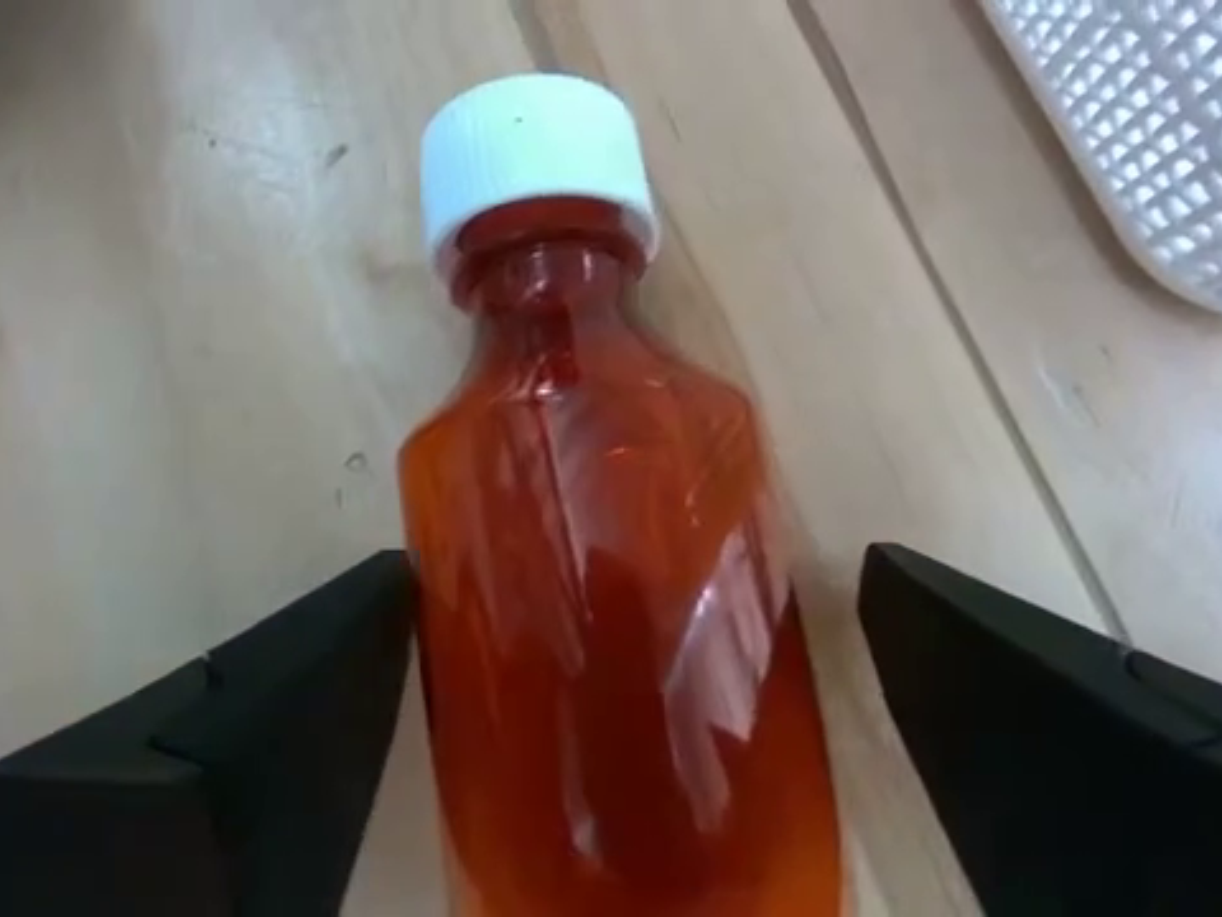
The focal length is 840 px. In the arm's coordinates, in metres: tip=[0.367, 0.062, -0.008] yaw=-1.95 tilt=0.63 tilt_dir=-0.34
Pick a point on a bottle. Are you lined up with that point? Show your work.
Bottle: pixel (625, 714)
Spot straight below the gripper: (661, 596)
Error right in the image ~ -0.006 m
Error up in the image ~ -0.014 m
Image right, in the arm's axes = (cos(yaw), sin(yaw)) = (cos(-1.95), sin(-1.95)) = (-0.370, -0.929)
Image up, in the arm's axes = (-sin(yaw), cos(yaw)) = (0.929, -0.370)
Move = error right * image right + error up * image up = -0.006 * (-0.370, -0.929) + (-0.014) * (0.929, -0.370) = (-0.011, 0.011) m
Target = tip + move = (0.367, 0.062) + (-0.011, 0.011) = (0.356, 0.073) m
Distance to move = sqrt((-0.011)**2 + 0.011**2) = 0.016 m
Lined up (within 0.02 m)? 0.016 < 0.02, so yes
